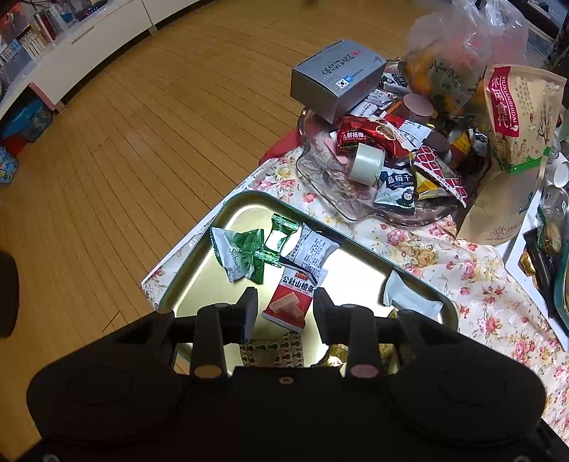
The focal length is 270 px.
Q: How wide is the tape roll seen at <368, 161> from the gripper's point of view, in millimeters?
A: 32
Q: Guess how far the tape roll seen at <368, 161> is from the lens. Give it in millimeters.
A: 275
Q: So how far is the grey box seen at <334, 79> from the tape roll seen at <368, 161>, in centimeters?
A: 10.9
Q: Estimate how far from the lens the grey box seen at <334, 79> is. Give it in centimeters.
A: 27.6
